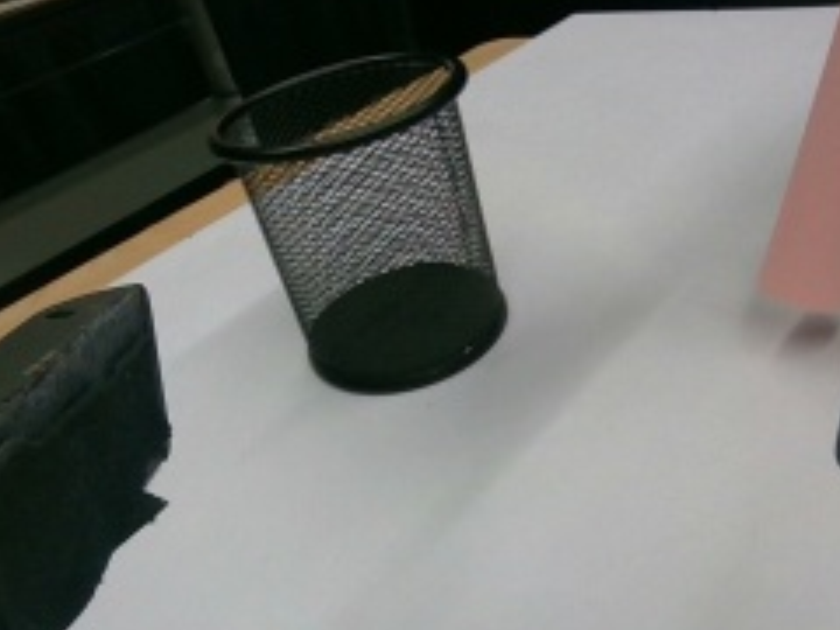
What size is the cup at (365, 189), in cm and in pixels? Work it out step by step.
Real span ≈ 12.8 cm
Endpoints: (324, 66), (429, 382)
Span in pixels = √((429 − 324)² + (382 − 66)²) = 333 px
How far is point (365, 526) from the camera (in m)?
0.233
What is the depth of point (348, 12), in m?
2.150
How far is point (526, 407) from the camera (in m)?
0.261
